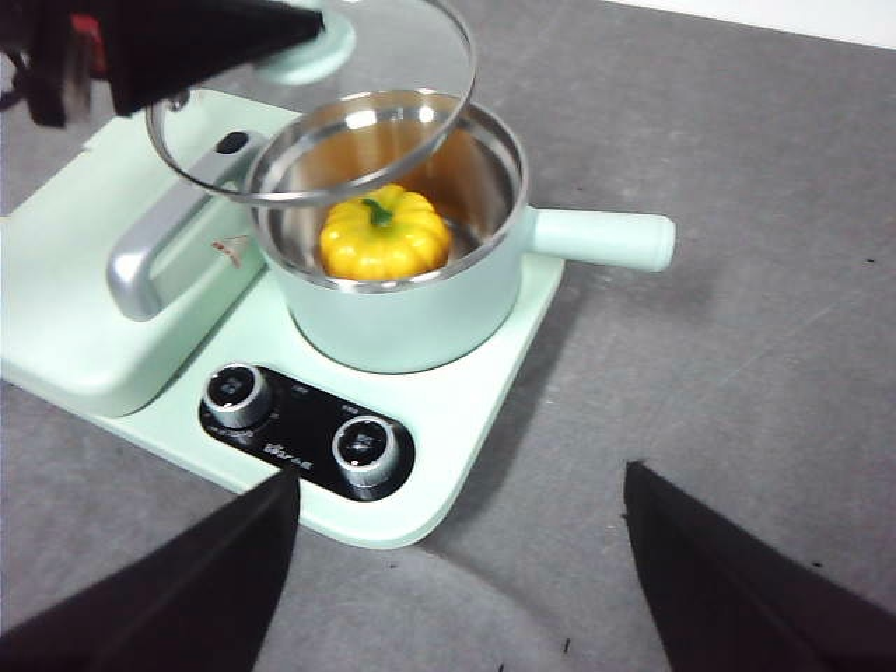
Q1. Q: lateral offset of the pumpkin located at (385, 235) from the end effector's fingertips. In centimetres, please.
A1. left: 4.4 centimetres

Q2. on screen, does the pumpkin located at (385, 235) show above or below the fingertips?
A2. above

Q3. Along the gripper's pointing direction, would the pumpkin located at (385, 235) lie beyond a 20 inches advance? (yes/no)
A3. no

